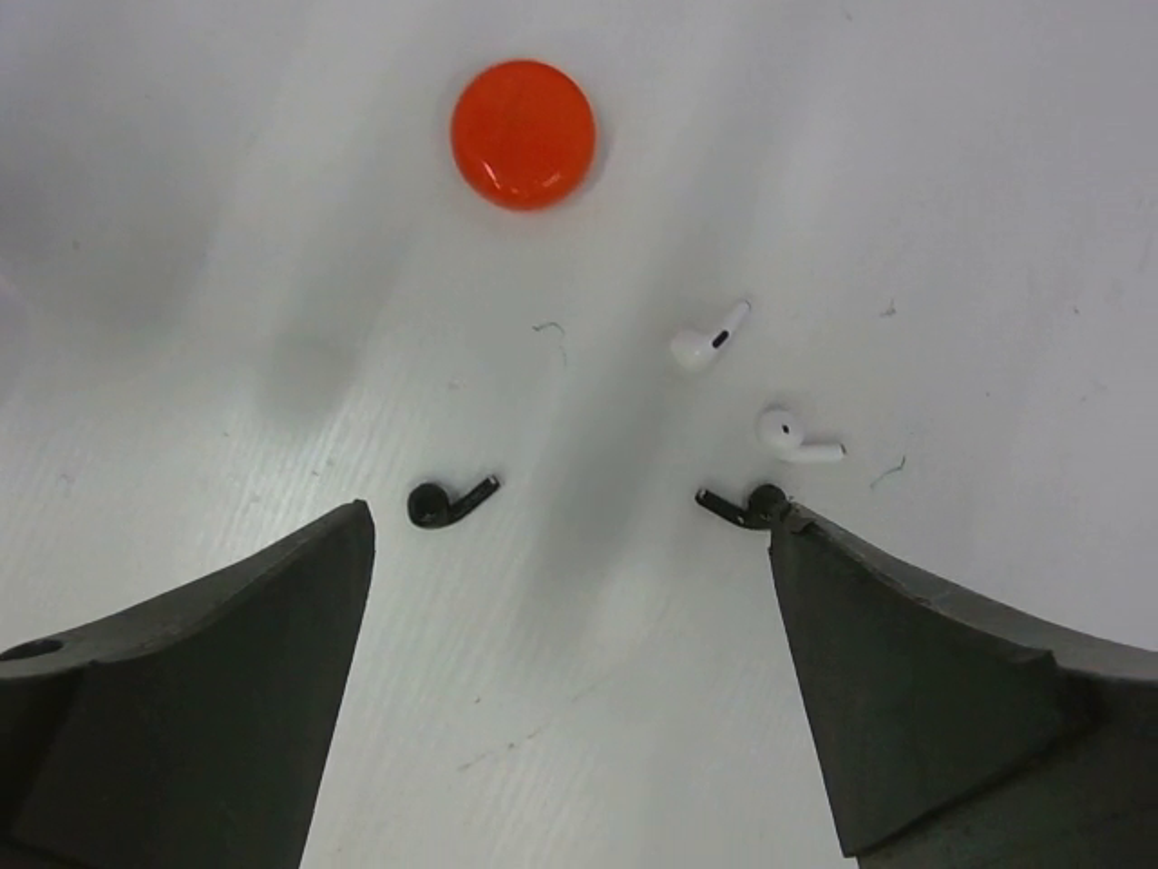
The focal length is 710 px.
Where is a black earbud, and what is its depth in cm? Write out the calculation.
Pixel: (427, 506)
Opposite edges: (407, 507), (485, 500)
Span in the image = √((485 − 407)² + (507 − 500)²) = 78 px
Real span ≈ 2.7 cm
Depth = focal length × real span ÷ span in the image = 710 × 2.7 ÷ 78 = 24.6 cm
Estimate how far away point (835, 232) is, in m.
0.26
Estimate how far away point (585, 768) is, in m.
0.26
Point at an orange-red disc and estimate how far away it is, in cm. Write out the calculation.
Pixel: (525, 118)
Opposite edges: (470, 82), (575, 187)
Span in the image = √((575 − 470)² + (187 − 82)²) = 148 px
Real span ≈ 4.8 cm
Depth = focal length × real span ÷ span in the image = 710 × 4.8 ÷ 148 = 23.0 cm
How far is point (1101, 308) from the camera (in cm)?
26.0
